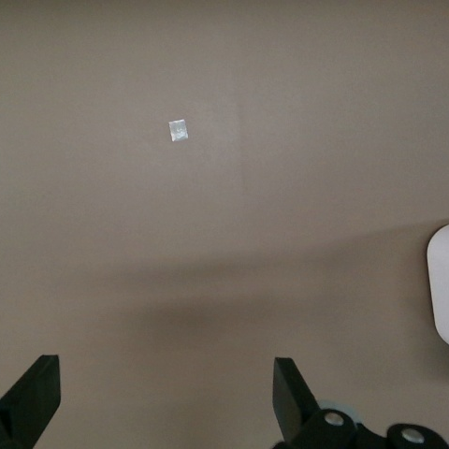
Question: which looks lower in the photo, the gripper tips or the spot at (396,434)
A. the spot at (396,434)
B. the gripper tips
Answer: A. the spot at (396,434)

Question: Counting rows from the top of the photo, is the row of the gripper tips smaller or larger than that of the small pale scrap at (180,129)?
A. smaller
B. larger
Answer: B. larger

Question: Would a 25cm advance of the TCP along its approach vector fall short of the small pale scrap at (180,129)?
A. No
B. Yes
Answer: B. Yes

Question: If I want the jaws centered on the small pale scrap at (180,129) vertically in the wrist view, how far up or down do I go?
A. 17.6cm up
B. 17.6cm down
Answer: A. 17.6cm up

